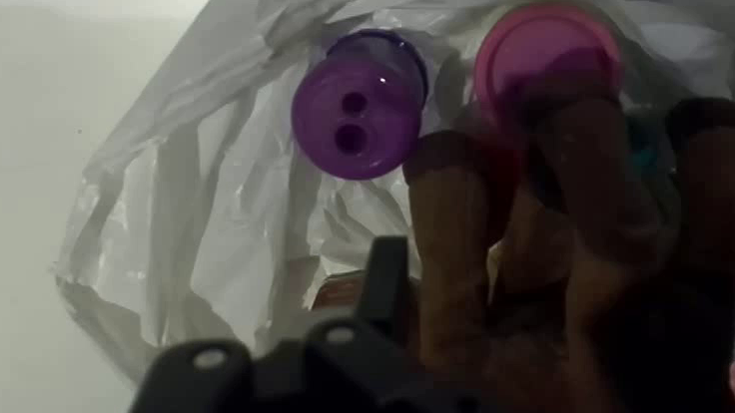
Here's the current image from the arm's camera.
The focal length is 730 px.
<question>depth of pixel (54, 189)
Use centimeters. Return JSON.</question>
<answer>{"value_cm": 35.3}</answer>
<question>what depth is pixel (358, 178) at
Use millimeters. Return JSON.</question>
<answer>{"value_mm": 266}</answer>
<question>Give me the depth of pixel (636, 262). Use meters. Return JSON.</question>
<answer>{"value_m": 0.174}</answer>
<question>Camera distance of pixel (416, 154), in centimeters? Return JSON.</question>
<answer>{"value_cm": 24.9}</answer>
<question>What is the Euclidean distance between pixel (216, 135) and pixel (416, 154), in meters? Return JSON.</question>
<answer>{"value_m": 0.087}</answer>
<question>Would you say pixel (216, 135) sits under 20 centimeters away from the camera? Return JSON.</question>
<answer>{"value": false}</answer>
